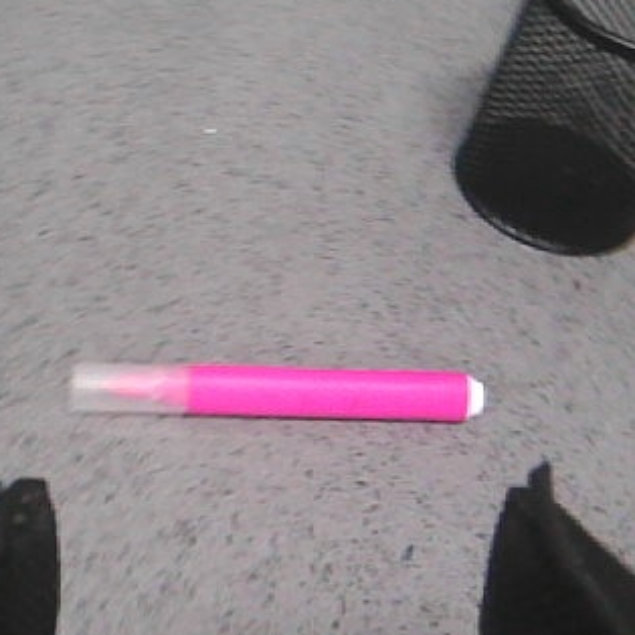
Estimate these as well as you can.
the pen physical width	1.6 cm
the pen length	13.1 cm
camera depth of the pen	30.5 cm
